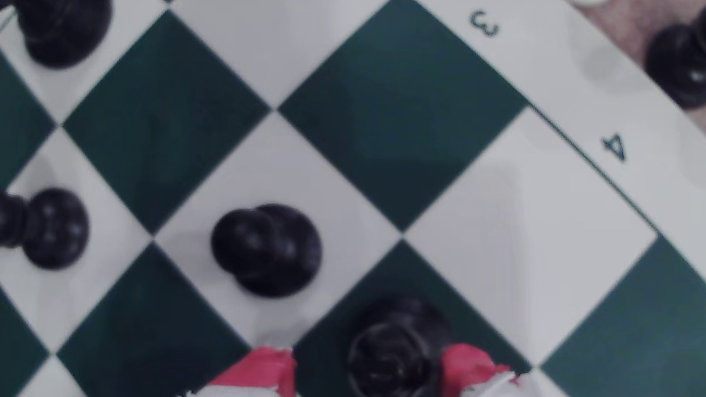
(1) camera to the spot at pixel 186,178 distance pls
(in mm)
Solution: Somewhere near 149 mm.
(2) camera to the spot at pixel 13,215 distance pls
(in mm)
Solution: Somewhere near 125 mm.
(3) camera to the spot at pixel 10,280 distance pls
(in mm)
Solution: Somewhere near 151 mm.
(4) camera to the spot at pixel 705,169 distance pls
(in mm)
Solution: Somewhere near 134 mm.
